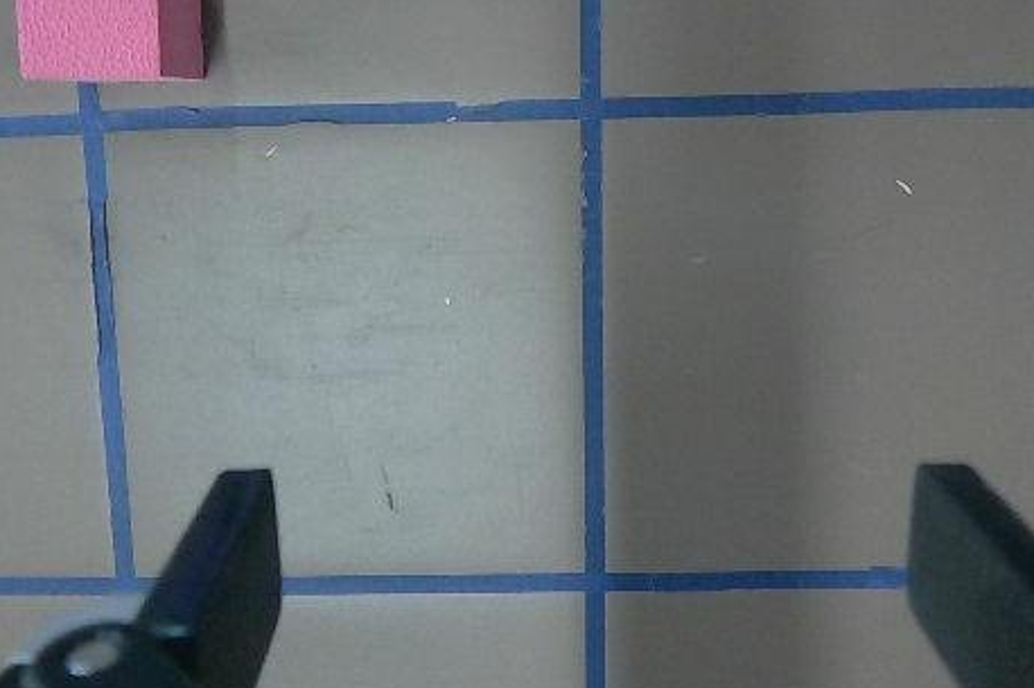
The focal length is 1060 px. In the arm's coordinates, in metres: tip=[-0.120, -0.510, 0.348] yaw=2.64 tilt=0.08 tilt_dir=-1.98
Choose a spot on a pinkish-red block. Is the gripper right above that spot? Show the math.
Pinkish-red block: pixel (107, 7)
Where the gripper would land: (565, 220)
Gap right in the picture ≈ -0.192 m
Gap up in the picture ≈ 0.100 m
Picture right, in the arm's axes = (cos(yaw), sin(yaw)) = (cos(2.64), sin(2.64)) = (-0.877, 0.481)
Picture up, in the arm's axes = (-sin(yaw), cos(yaw)) = (-0.481, -0.877)
Move = gap right * picture right + gap up * picture up = -0.192 * (-0.877, 0.481) + 0.100 * (-0.481, -0.877) = (0.120, -0.180) m
Target = tip + move = (-0.120, -0.510) + (0.120, -0.180) = (0.000, -0.690) m
Distance to move = sqrt(0.120^2 + (-0.180)^2) = 0.216 m
Lined up (within 0.02 m)? 0.216 >= 0.02, so no
